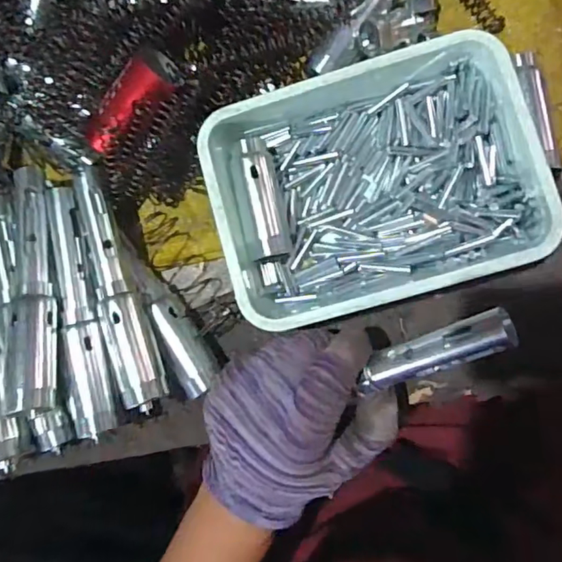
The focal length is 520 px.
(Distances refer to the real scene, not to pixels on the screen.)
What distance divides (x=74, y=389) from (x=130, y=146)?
13.7cm

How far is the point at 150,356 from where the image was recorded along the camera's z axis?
295 mm

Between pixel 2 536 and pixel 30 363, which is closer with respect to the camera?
pixel 30 363

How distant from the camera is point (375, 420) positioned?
274 millimetres

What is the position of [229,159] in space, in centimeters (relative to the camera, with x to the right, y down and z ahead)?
(-2.9, -6.9, 29.0)

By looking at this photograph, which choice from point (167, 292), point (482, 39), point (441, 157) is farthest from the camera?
point (167, 292)

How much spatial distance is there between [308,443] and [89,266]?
158 mm

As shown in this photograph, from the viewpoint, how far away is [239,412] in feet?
0.90

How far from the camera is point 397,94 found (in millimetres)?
295

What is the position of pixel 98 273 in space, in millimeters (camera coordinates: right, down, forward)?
(-104, -5, 300)

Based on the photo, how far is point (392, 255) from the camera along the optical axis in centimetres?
29.8

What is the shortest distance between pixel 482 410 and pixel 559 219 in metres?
0.24

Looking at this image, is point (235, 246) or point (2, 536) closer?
point (235, 246)

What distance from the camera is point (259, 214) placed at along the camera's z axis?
11.45 inches

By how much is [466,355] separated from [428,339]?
0.02 m

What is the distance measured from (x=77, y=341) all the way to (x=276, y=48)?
0.20 metres

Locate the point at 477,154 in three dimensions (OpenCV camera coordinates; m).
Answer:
(0.108, -0.070, 0.280)

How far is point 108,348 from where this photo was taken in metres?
0.29

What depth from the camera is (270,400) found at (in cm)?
26.6

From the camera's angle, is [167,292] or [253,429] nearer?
[253,429]

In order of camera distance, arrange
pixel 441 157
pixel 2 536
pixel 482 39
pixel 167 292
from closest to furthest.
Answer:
pixel 482 39
pixel 441 157
pixel 167 292
pixel 2 536

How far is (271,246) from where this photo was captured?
29.0 centimetres

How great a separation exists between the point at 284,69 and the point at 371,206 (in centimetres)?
9.7
